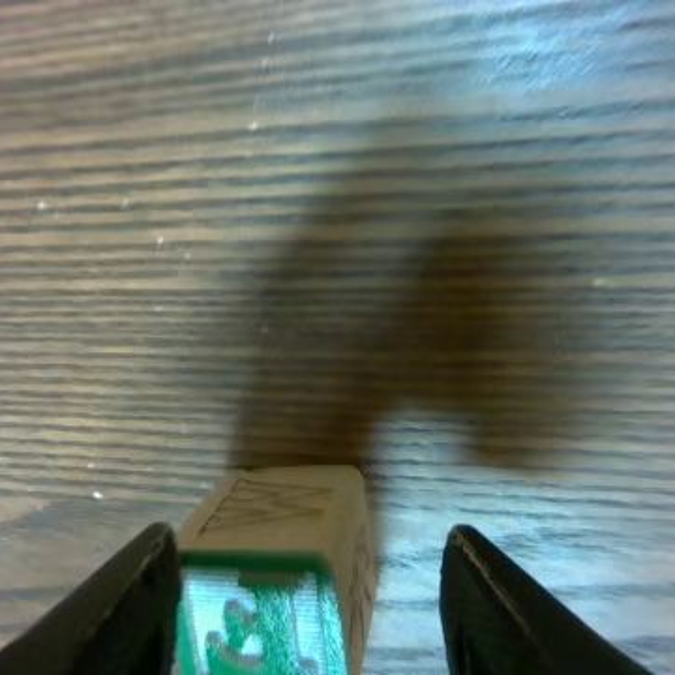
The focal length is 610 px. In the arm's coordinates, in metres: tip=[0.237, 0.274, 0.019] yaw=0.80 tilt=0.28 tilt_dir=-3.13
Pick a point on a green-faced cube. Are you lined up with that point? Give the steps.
Green-faced cube: pixel (278, 546)
Going straight down, the gripper lands at: (306, 558)
Gap right in the picture ≈ -0.005 m
Gap up in the picture ≈ 0.002 m
Picture right, in the arm's axes = (cos(yaw), sin(yaw)) = (cos(0.80), sin(0.80)) = (0.697, 0.717)
Picture up, in the arm's axes = (-sin(yaw), cos(yaw)) = (-0.717, 0.697)
Move = gap right · picture right + gap up · picture up = -0.005 · (0.697, 0.717) + 0.002 · (-0.717, 0.697) = (-0.005, -0.002) m
New position = tip + move = (0.237, 0.274) + (-0.005, -0.002) = (0.232, 0.272) m
Length of the move = √((-0.005)² + (-0.002)²) = 0.005 m
Lined up (within 0.02 m)? 0.005 < 0.02, so yes
